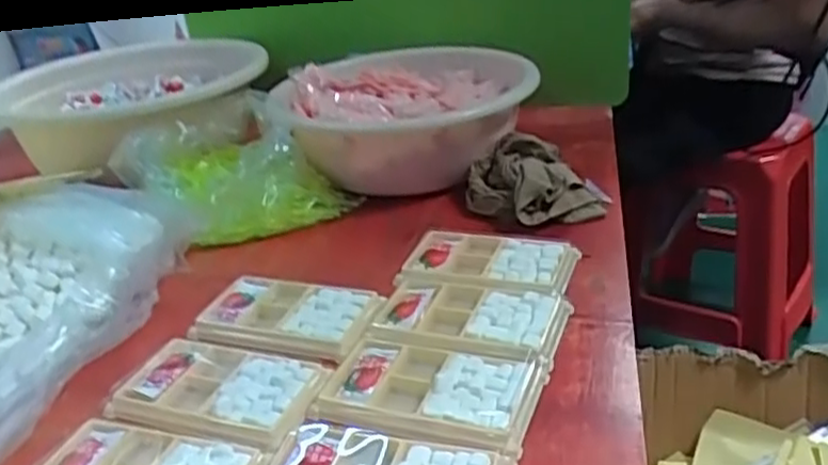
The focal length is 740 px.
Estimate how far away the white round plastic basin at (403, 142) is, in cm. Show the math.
Edge pixels: (268, 110), (540, 82)
Actual size ≈ 28.5 cm
Size in the image = √((540 - 268)² + (110 - 82)²) = 273 px
Distance from the camera = focal length · actual size / size in the image = 740 · 28.5 / 273 = 77.3 cm
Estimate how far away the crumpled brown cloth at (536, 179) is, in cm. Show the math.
Edge pixels: (469, 170), (608, 202)
Actual size ≈ 13.4 cm
Size in the image = √((608 - 469)² + (202 - 170)²) = 143 px
Distance from the camera = focal length · actual size / size in the image = 740 · 13.4 / 143 = 69.3 cm
